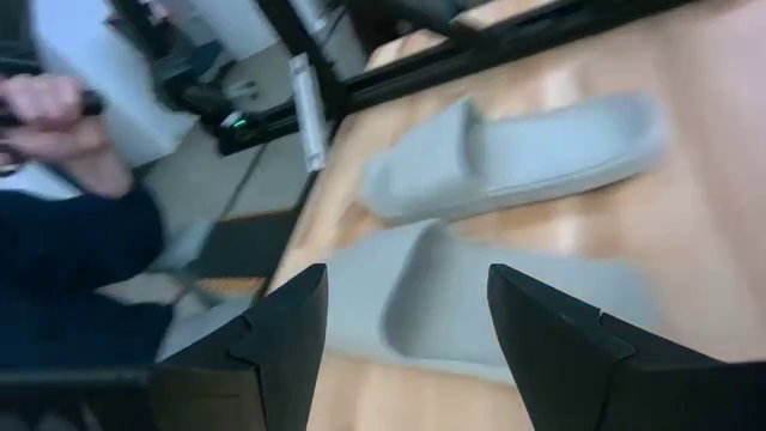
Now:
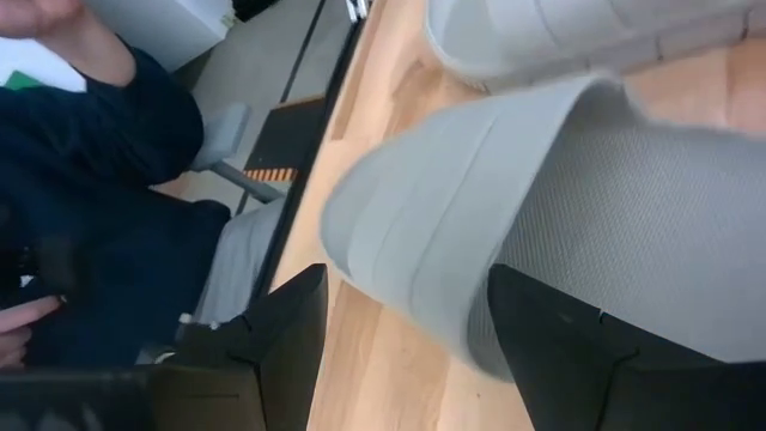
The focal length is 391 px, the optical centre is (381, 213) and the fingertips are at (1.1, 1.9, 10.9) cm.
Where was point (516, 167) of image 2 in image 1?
[397, 261]
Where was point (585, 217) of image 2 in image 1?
[434, 295]
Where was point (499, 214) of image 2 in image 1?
[386, 285]
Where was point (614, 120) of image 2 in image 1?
[442, 241]
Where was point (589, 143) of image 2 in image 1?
[430, 253]
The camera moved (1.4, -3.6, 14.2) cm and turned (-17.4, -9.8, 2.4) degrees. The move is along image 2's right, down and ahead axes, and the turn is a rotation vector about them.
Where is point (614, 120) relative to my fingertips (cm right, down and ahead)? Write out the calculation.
In image 1: (442, 241)
Lens distortion: small
Without the rotation = (442, 241) rotated by (17.4, 9.8, -2.4) degrees = (515, 115)
Shift in x = 515 − 614 = -99 px
Pixels from centre = 515 − 381 = 134 px
Depth = (focal length × move right − pixels from centre × move ahead) / shift = (391 × 1.4 − 134 × 14.2) / (-99) = (547.4 − 1902.8) / (-99) = -1355.4 / (-99) = 13.7 cm
Right of the camera = (x − centre x) × depth / focal length = (614 − 381) × 13.7 / 391 = 8.2 cm
Down from the camera = (y − centre y) × depth / focal length = (120 − 213) × 13.7 / 391 = -3.3 cm
Offset = (right, down, depth) − fingertips = (8.2, -3.3, 13.7) − (1.1, 1.9, 10.9) = (7.1, -5.2, 2.8) cm
Is that point where the fingertips would close? no
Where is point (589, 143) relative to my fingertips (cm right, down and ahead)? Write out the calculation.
In image 1: (430, 253)
Lens distortion: small
Without the rotation = (430, 253) rotated by (17.4, 9.8, -2.4) degrees = (501, 128)
Shift in x = 501 − 589 = -88 px
Pixels from centre = 501 − 381 = 120 px
Depth = (focal length × move right − pixels from centre × move ahead) / shift = (391 × 1.4 − 120 × 14.2) / (-88) = (547.4 − 1704) / (-88) = -1156.6 / (-88) = 13.1 cm
Right of the camera = (x − centre x) × depth / focal length = (589 − 381) × 13.1 / 391 = 7.0 cm
Down from the camera = (y − centre y) × depth / focal length = (143 − 213) × 13.1 / 391 = -2.3 cm
Offset = (right, down, depth) − fingertips = (7.0, -2.3, 13.1) − (1.1, 1.9, 10.9) = (5.9, -4.2, 2.2) cm
Is that point where the fingertips would close? no
